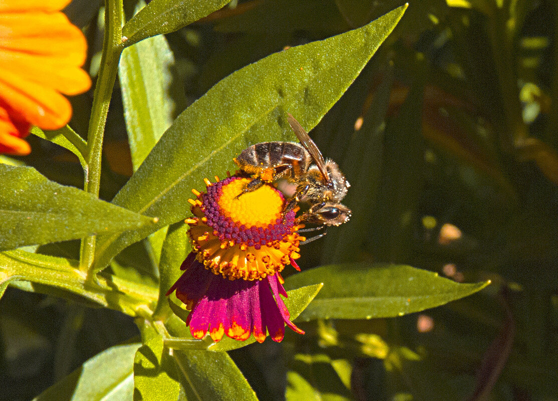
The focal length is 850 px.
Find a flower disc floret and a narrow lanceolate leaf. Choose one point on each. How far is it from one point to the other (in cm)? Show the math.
Flower disc floret: pixel (243, 230), depth ≈ 8.8 cm
Narrow lanceolate leaf: pixel (244, 121), depth ≈ 9.4 cm
Difference in the image plane ≈ 1.2 cm
Depth difference = 9.4 − 8.8 = 0.6 cm
Total distance = √(difference in the image plane² + depth difference²) = √(1.2² + 0.6²) = 1.3 cm
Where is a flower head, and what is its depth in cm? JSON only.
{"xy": [238, 262], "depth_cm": 8.9}
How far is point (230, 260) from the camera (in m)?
0.090
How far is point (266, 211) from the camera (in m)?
0.090
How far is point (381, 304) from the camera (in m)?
0.107
